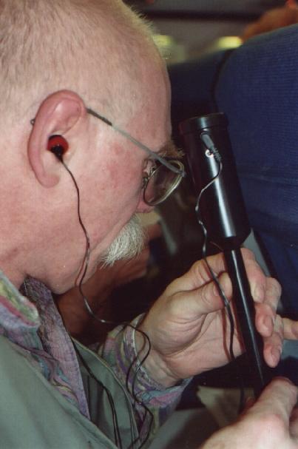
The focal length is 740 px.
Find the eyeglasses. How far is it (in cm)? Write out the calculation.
Pixel: (157, 173)
Edge pixels: (89, 108), (172, 191)
Size in pixels = sqrt((172 - 89)**2 + (191 - 108)**2) = 117 px
True size ~ 9.9 cm
Distance = focal length * true size / size in pixels = 740 * 9.9 / 117 = 62.6 cm
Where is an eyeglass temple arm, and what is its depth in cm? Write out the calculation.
Pixel: (137, 143)
Edge pixels: (86, 108), (185, 176)
Size in pixels = sqrt((185 - 86)**2 + (176 - 108)**2) = 120 px
True size ~ 9.4 cm
Distance = focal length * true size / size in pixels = 740 * 9.4 / 120 = 58.0 cm
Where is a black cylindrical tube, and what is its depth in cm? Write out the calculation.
Pixel: (224, 220)
Edge pixels: (202, 117), (262, 388)
Size in pixels = sqrt((262 - 202)**2 + (388 - 117)**2) = 278 px
True size ~ 20.1 cm
Distance = focal length * true size / size in pixels = 740 * 20.1 / 278 = 53.5 cm
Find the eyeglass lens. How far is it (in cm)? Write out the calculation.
Pixel: (161, 184)
Edge pixels: (146, 203), (180, 162)
Size in pixels = sqrt((180 - 146)**2 + (203 - 162)**2) = 53 px
True size ~ 4.4 cm
Distance = focal length * true size / size in pixels = 740 * 4.4 / 53 = 61.4 cm
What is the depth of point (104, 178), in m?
0.561
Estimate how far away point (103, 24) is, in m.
0.542
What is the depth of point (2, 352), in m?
0.513
